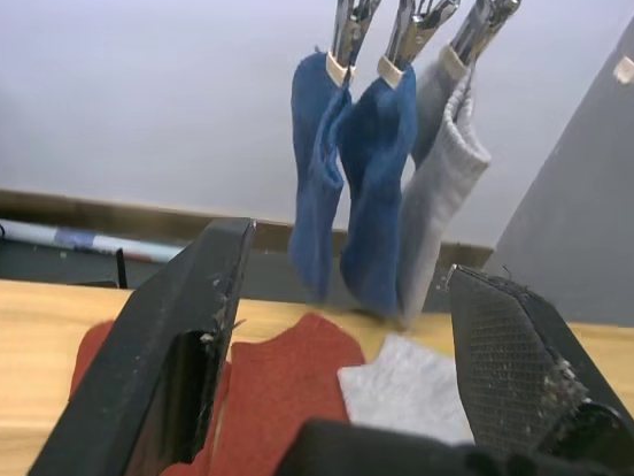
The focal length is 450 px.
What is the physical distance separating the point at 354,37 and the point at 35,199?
104.5cm

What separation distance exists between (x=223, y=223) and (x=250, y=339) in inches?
10.25

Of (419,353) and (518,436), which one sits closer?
(518,436)

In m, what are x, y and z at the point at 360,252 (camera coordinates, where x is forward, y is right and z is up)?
(0.312, 0.030, -0.010)

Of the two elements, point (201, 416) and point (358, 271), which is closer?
point (201, 416)

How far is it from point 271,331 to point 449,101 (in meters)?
0.204

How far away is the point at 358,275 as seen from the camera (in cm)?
32.7

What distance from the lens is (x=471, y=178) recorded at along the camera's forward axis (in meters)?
0.249

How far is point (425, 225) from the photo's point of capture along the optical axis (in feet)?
0.944

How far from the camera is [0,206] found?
1039mm

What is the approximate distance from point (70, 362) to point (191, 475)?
0.117 metres

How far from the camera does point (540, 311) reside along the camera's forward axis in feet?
0.252

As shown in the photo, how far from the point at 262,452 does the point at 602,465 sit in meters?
0.248

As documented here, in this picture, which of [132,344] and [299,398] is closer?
[132,344]

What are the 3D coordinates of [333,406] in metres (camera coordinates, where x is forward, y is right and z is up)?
(0.297, 0.011, -0.111)

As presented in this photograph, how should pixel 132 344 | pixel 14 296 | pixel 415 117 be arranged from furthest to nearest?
1. pixel 14 296
2. pixel 415 117
3. pixel 132 344

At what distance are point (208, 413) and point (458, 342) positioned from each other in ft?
0.177

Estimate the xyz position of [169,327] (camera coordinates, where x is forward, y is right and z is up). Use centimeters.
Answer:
(6.4, -2.1, -1.3)

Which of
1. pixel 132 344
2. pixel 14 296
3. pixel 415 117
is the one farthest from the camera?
pixel 14 296

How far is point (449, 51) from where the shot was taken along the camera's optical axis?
0.784 feet

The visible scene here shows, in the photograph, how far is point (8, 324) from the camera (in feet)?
1.042

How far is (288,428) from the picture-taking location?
0.287 metres

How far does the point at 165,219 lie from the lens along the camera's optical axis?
1.140 metres
